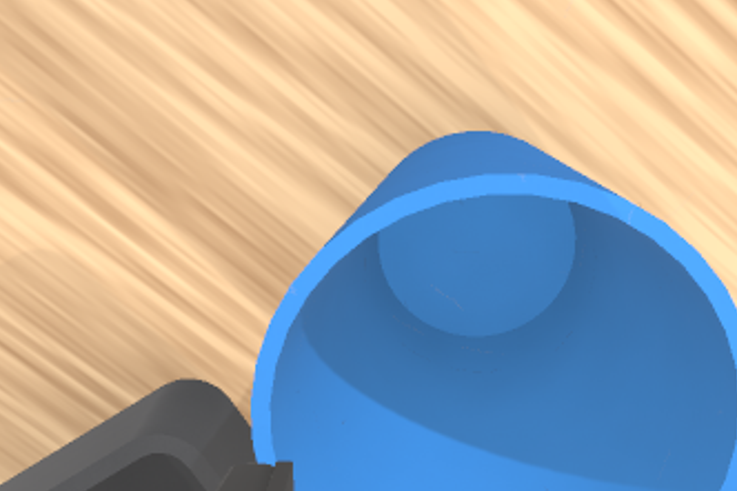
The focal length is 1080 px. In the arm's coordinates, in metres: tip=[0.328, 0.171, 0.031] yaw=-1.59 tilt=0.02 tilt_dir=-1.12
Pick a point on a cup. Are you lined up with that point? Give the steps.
Cup: pixel (505, 396)
Going straight down, the gripper lands at: (483, 246)
Gap right in the picture ≈ 0.004 m
Gap up in the picture ≈ -0.027 m
Picture right, in the arm's axes = (cos(yaw), sin(yaw)) = (cos(-1.59), sin(-1.59)) = (-0.019, -1.000)
Picture up, in the arm's axes = (-sin(yaw), cos(yaw)) = (1.000, -0.019)
Move = gap right × picture right + gap up × picture up = 0.004 × (-0.019, -1.000) + (-0.027) × (1.000, -0.019) = (-0.027, -0.003) m
New position = tip + move = (0.328, 0.171) + (-0.027, -0.003) = (0.301, 0.168) m
Length of the move = √((-0.027)² + (-0.003)²) = 0.027 m
Lined up (within 0.02 m)? 0.027 ≥ 0.02, so no
